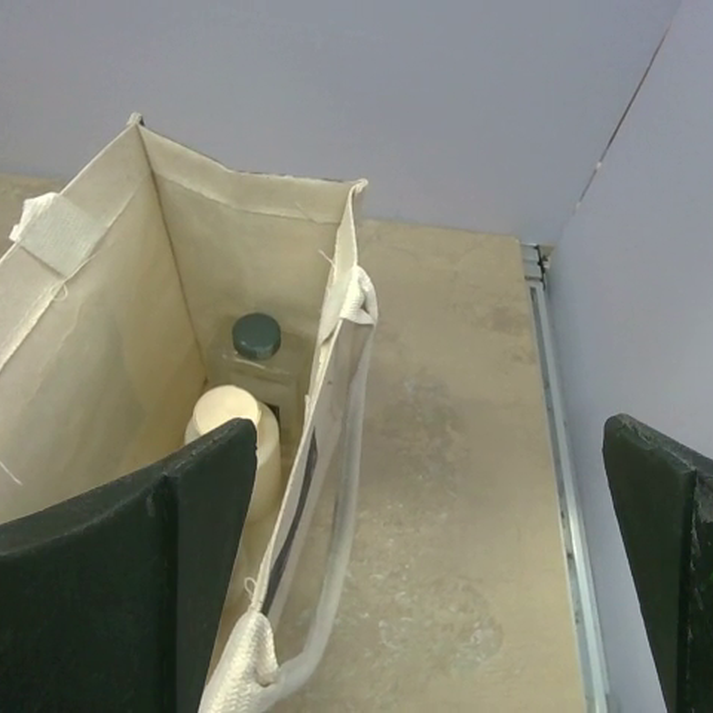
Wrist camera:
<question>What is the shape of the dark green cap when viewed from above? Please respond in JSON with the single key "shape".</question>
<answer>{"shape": "round"}</answer>
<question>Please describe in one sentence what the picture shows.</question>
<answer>The picture shows an open cream-coloured fabric bag holding a white bottle and a clear bottle with a dark green cap, standing on a beige surface beside pale walls, with two dark gripper fingers in the foreground.</answer>
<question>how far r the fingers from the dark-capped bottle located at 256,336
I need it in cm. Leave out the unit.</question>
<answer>31.6</answer>
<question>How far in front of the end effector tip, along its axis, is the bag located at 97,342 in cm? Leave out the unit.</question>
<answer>14.9</answer>
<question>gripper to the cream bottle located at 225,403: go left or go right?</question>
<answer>left</answer>
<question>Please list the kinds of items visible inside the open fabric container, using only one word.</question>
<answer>Bottles</answer>
